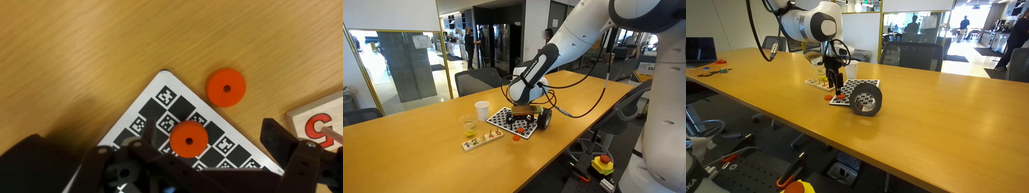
Which is closer to the camera if you compare the orange disc @ (187, 131) and the spot at (303, 164)? Answer: spot at (303, 164)
Camera-to-spot at (142, 54) range, in cm? Digits only. Answer: 18.1
Depth to the spot at (220, 150), please. Answer in cm. Digits only. Answer: 20.4
